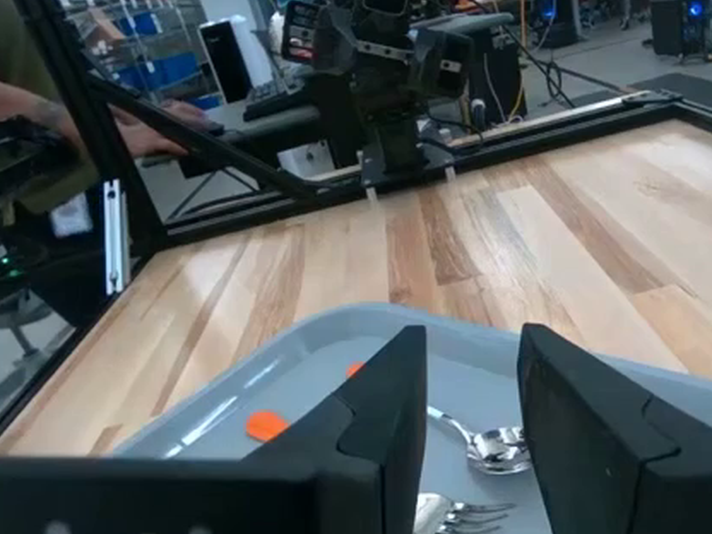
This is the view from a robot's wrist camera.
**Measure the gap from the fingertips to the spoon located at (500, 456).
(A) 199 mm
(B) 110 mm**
(A) 199 mm

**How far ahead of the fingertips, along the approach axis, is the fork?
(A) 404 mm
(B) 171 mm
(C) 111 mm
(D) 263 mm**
(C) 111 mm

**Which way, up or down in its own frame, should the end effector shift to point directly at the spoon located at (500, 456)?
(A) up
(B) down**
(B) down

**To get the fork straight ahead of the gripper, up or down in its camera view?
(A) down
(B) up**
(A) down

